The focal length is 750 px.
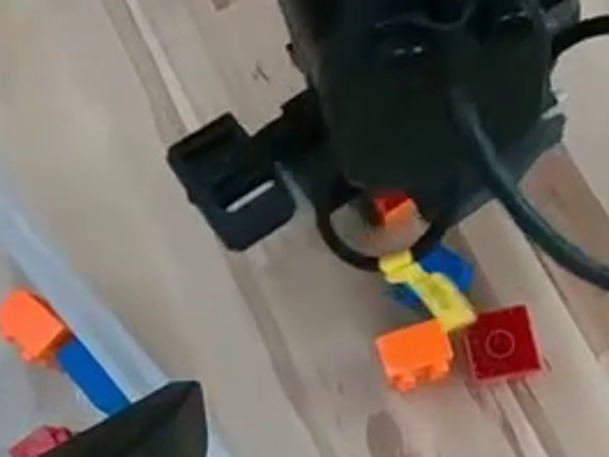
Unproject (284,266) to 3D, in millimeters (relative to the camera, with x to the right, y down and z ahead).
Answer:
(-9, 20, 389)

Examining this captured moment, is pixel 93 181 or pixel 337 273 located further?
pixel 93 181

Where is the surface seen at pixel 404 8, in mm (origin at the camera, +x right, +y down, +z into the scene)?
(24, -51, 176)

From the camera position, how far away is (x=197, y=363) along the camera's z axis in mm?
377

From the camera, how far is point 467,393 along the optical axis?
35.3cm

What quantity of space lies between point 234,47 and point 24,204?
0.144 m

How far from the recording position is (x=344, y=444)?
35.3 centimetres

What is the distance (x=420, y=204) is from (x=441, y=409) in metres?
0.123

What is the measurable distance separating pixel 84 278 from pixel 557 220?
247mm

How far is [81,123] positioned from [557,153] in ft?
0.855

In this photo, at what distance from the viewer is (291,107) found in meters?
0.313

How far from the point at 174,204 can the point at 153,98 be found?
6.6 centimetres

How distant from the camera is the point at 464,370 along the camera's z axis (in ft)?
1.171

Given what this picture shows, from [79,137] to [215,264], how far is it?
110 millimetres

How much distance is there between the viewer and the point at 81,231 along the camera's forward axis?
1.351 ft

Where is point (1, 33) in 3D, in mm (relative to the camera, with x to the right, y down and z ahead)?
(-175, -112, 464)

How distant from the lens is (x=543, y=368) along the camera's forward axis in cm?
35.2

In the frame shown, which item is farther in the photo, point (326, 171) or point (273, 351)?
point (273, 351)

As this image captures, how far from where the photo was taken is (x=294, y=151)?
1.015 ft

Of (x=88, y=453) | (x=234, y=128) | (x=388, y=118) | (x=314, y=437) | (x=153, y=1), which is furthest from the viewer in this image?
(x=153, y=1)

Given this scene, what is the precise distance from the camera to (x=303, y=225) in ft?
1.296

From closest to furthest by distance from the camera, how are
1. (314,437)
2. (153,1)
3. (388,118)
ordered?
(388,118), (314,437), (153,1)
